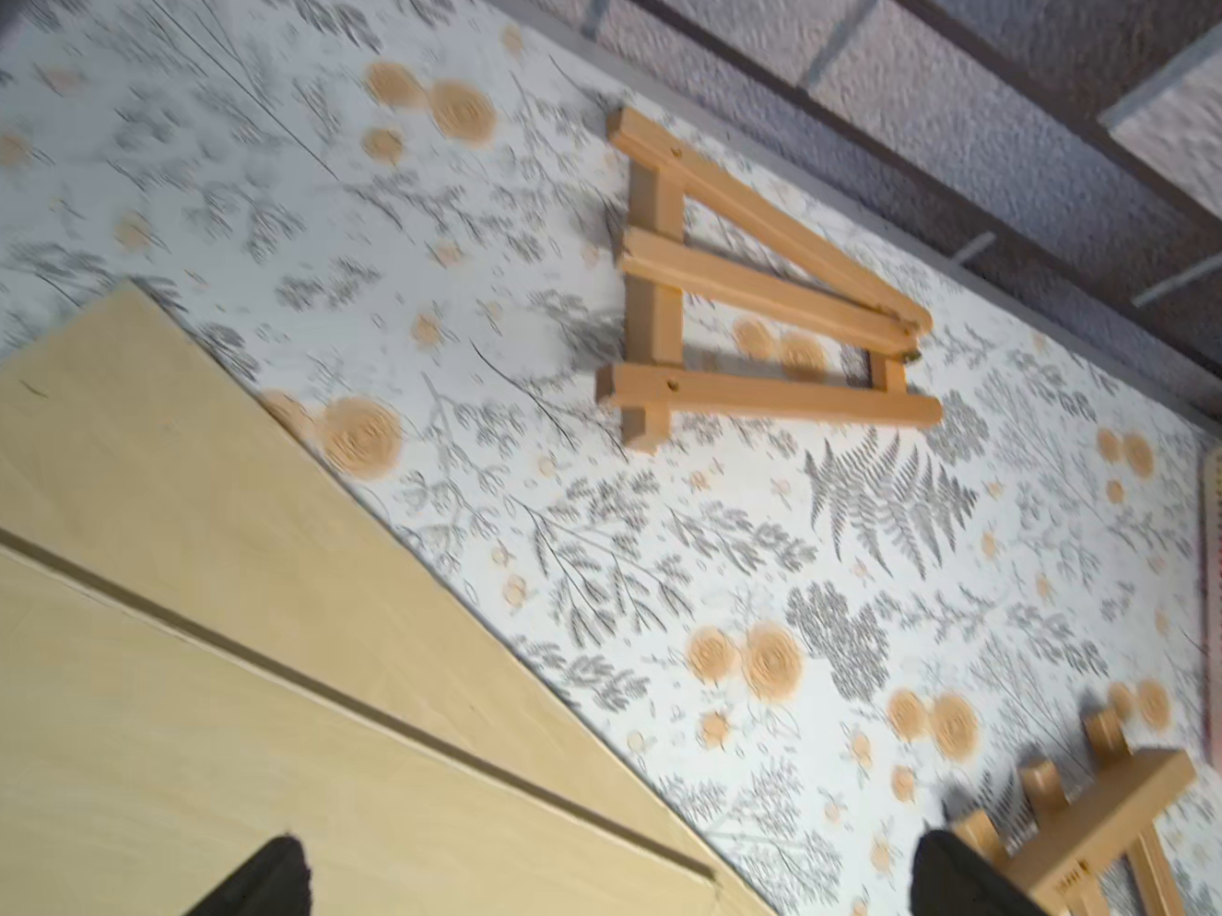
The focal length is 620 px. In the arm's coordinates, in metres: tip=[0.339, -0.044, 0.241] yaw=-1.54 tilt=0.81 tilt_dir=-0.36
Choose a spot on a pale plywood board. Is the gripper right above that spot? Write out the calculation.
Pale plywood board: pixel (0, 768)
Spot straight below the gripper: (428, 747)
Offset right in the picture ≈ -0.156 m
Offset up in the picture ≈ -0.002 m
Picture right, in the arm's axes = (cos(yaw), sin(yaw)) = (cos(-1.54), sin(-1.54)) = (0.031, -1.000)
Picture up, in the arm's axes = (-sin(yaw), cos(yaw)) = (1.000, 0.031)
Move = offset right × picture right + offset up × picture up = -0.156 × (0.031, -1.000) + (-0.002) × (1.000, 0.031) = (-0.007, 0.156) m
Goal = tip + move = (0.339, -0.044) + (-0.007, 0.156) = (0.332, 0.112) m
Distance to move = √((-0.007)² + 0.156²) = 0.156 m
Lined up (within 0.02 m)? 0.156 ≥ 0.02, so no
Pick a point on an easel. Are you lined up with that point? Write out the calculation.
Easel: pixel (1094, 828)
Spot straight below the gripper: (428, 747)
Offset right in the picture ≈ 0.396 m
Offset up in the picture ≈ -0.054 m
Picture right, in the arm's axes = (cos(yaw), sin(yaw)) = (cos(-1.54), sin(-1.54)) = (0.031, -1.000)
Picture up, in the arm's axes = (-sin(yaw), cos(yaw)) = (1.000, 0.031)
Move = offset right × picture right + offset up × picture up = 0.396 × (0.031, -1.000) + (-0.054) × (1.000, 0.031) = (-0.042, -0.398) m
Goal = tip + move = (0.339, -0.044) + (-0.042, -0.398) = (0.297, -0.442) m
Distance to move = √((-0.042)² + (-0.398)²) = 0.400 m
Lined up (within 0.02 m)? 0.400 ≥ 0.02, so no
